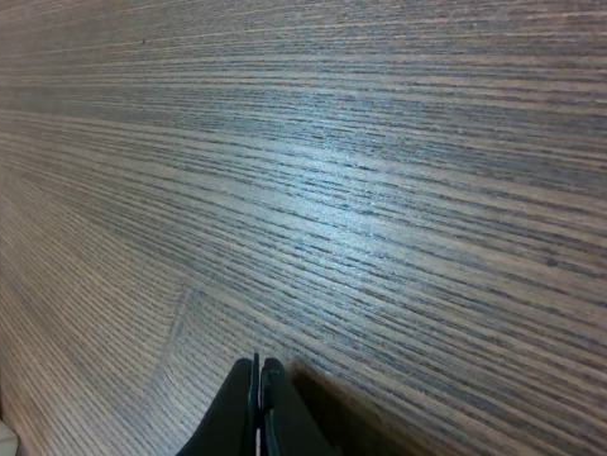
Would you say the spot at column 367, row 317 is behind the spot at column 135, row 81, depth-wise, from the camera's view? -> no
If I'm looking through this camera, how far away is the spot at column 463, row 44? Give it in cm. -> 8.9
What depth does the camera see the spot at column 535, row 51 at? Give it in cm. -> 8.2
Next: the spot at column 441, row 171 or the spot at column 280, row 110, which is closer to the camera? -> spot at column 441, row 171
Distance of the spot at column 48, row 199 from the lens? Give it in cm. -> 17.5
